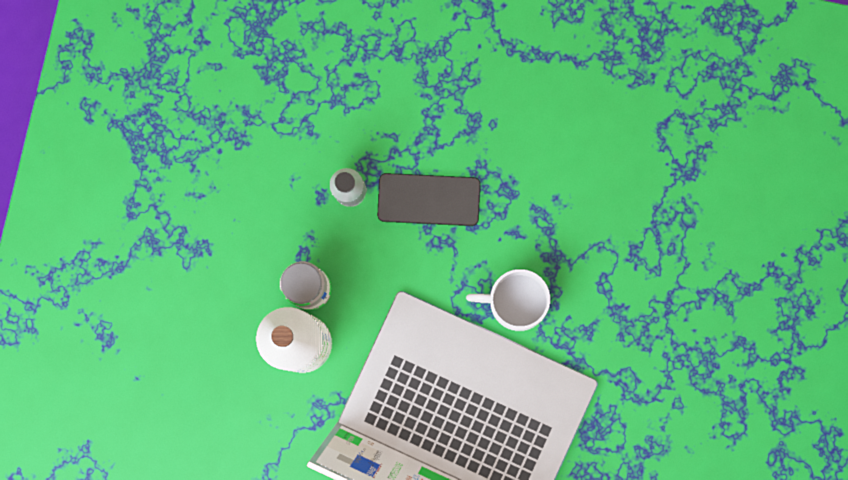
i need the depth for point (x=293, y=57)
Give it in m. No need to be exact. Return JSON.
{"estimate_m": 3.2}
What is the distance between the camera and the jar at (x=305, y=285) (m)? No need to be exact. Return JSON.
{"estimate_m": 3.0}
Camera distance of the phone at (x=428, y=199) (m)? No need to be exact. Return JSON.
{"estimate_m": 3.1}
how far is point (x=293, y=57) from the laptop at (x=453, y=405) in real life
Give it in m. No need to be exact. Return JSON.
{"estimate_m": 0.6}
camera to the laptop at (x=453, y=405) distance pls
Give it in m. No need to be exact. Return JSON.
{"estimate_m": 3.1}
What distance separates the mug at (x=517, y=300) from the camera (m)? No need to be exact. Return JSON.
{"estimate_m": 3.1}
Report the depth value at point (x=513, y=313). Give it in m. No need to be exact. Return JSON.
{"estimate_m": 3.1}
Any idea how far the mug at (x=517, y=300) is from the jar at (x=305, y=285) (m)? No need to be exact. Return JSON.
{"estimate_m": 0.3}
